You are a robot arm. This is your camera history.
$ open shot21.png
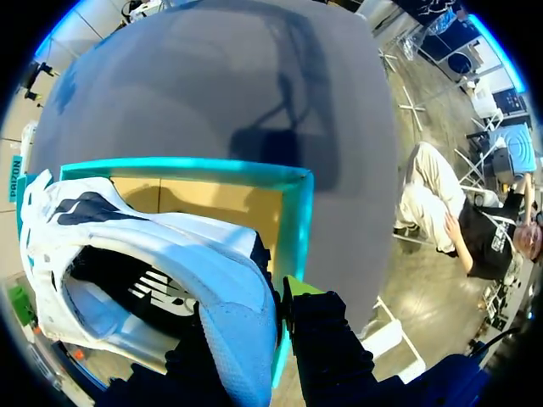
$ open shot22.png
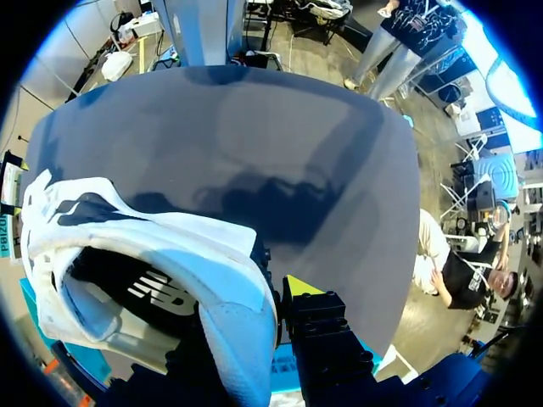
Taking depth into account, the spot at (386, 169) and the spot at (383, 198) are 80 millimetres apart.
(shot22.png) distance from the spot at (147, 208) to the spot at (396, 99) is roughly 2401 millimetres
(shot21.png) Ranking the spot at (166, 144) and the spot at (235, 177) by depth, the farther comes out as the spot at (166, 144).
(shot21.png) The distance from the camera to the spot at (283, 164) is 285 millimetres.
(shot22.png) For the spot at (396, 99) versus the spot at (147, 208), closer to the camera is the spot at (147, 208).
